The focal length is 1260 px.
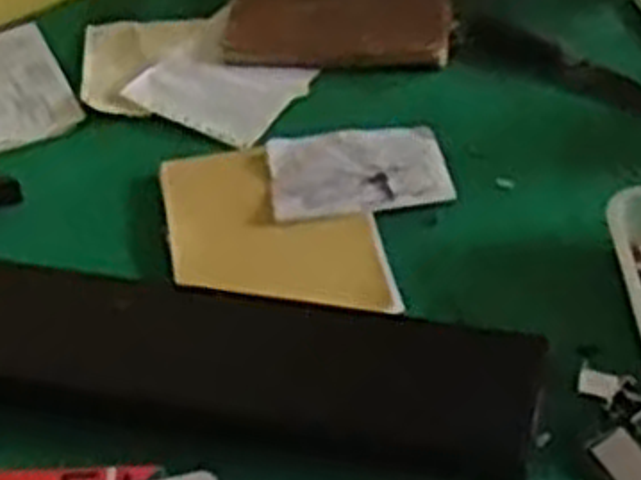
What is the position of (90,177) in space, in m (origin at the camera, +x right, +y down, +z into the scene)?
(-0.195, -0.053, 1.080)

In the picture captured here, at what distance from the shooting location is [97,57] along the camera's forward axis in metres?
1.201

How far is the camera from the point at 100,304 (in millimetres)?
954

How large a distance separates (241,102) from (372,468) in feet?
1.361

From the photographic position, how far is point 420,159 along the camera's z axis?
1066 mm

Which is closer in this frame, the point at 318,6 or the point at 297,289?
the point at 297,289

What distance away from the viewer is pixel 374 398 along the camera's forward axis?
0.878 m

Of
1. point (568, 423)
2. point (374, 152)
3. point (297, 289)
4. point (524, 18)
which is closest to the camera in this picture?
point (568, 423)

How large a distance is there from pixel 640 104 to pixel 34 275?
0.539 m

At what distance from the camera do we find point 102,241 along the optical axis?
1020mm

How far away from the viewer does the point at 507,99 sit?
1.136m

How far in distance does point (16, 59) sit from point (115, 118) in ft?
0.474

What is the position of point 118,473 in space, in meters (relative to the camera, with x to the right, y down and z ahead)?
(-0.129, 0.149, 0.802)

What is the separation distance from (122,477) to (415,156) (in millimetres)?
404

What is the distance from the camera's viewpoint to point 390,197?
1.041 m

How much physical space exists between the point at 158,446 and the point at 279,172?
0.916ft

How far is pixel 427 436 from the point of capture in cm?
85.9

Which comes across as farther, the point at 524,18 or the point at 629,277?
the point at 524,18

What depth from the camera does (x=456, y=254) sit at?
3.286ft

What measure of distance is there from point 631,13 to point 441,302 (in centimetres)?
41.0

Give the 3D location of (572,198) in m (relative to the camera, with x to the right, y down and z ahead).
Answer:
(0.207, -0.034, 1.031)

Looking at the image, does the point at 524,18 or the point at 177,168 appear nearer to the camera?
the point at 177,168

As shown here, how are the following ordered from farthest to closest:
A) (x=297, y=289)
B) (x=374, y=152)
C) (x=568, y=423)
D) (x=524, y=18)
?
(x=524, y=18) > (x=374, y=152) > (x=297, y=289) > (x=568, y=423)
